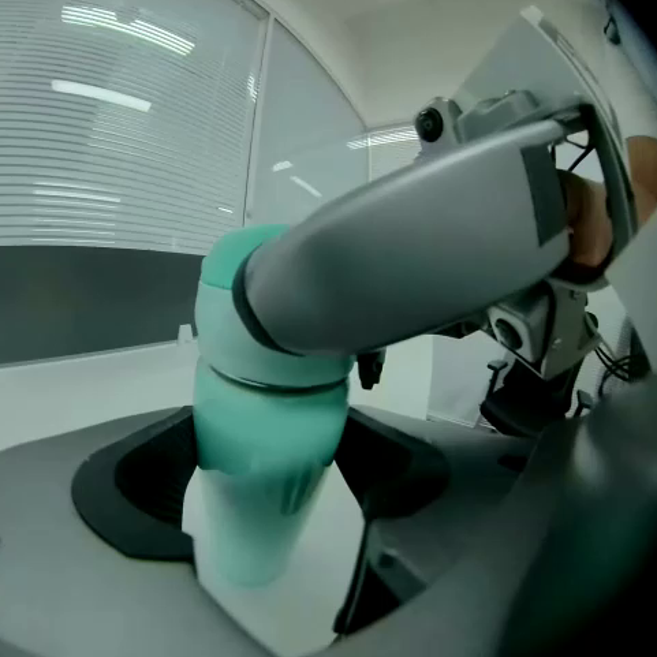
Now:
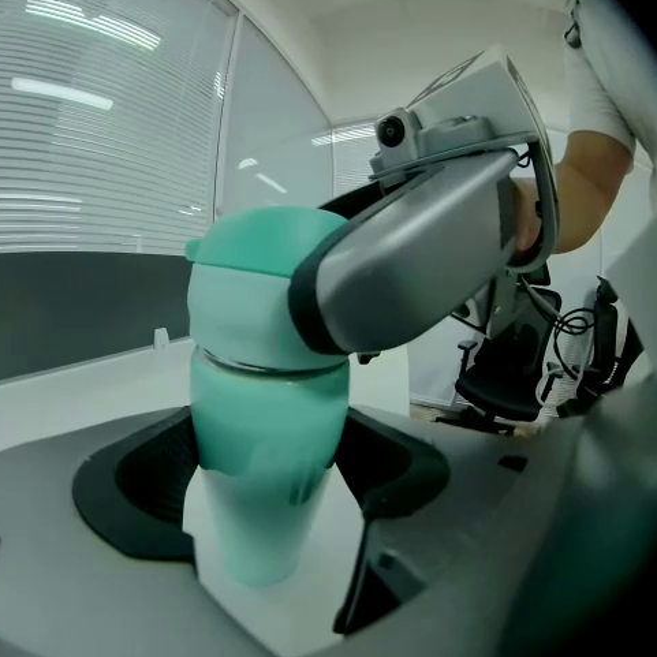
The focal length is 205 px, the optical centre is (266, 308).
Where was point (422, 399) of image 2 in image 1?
[443, 418]
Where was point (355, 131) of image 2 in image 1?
[395, 134]
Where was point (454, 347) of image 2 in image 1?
[484, 368]
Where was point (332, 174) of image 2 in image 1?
[368, 177]
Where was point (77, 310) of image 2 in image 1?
[107, 302]
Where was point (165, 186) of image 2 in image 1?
[198, 188]
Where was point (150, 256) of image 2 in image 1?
[181, 255]
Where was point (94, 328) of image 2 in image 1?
[123, 319]
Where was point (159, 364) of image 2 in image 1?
[180, 358]
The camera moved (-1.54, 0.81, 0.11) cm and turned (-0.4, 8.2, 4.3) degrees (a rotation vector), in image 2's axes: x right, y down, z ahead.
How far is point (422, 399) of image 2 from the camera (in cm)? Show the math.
Same point in image 1: (443, 418)
Lens distortion: too large to triangulate
Depth by eye ≈ 136.4 cm
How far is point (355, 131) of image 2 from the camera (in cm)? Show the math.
Same point in image 1: (395, 134)
Lens distortion: too large to triangulate
Depth by eye ≈ 138.5 cm
